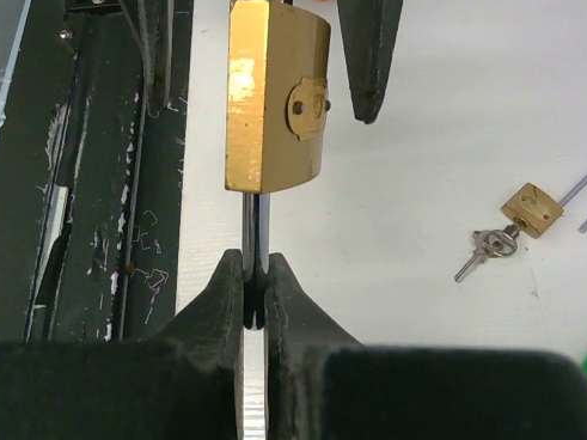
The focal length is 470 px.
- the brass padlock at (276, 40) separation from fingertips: 7.6 centimetres
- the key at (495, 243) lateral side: right
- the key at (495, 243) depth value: 31.1 centimetres
